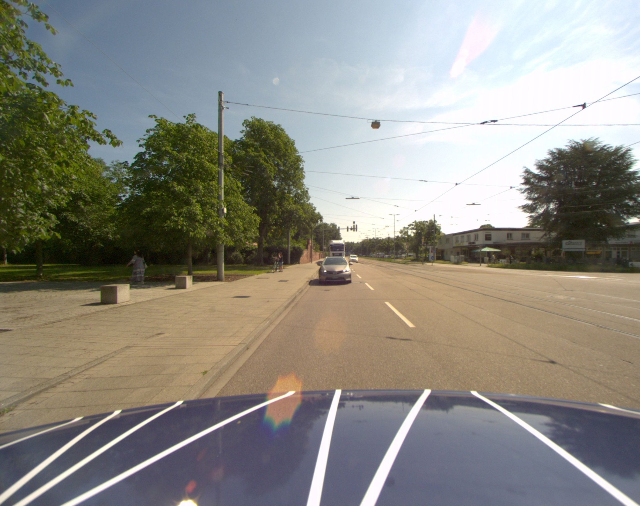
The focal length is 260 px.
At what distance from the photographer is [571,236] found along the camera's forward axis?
36.8 m

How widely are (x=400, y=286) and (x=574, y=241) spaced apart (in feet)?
131

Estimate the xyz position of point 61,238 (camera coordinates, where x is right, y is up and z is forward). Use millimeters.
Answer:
(-13732, 766, 15161)

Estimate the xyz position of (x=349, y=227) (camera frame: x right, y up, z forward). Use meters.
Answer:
(4.75, 4.03, 41.29)

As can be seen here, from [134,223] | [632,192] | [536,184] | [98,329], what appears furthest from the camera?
[536,184]

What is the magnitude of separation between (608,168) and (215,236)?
50332 millimetres

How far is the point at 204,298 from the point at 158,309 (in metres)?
2.02

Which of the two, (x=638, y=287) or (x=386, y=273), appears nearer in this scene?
(x=638, y=287)

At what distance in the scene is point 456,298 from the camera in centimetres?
973

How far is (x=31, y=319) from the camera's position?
657cm

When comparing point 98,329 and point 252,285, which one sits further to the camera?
point 252,285

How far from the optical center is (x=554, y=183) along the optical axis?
39.0m

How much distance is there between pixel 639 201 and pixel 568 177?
847cm

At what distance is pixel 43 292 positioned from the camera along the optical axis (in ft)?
34.6

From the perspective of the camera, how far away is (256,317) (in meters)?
7.02

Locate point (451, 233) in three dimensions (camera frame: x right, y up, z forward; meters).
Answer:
(33.51, 4.76, 64.86)

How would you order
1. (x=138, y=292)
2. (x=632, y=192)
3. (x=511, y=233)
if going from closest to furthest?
(x=138, y=292) → (x=632, y=192) → (x=511, y=233)

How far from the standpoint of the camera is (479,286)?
43.5 ft

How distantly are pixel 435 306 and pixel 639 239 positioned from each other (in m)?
59.1

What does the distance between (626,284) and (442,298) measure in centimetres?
1417

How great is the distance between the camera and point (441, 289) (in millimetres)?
12308

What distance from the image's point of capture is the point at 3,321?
6377 mm

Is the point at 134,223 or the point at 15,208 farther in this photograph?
the point at 134,223
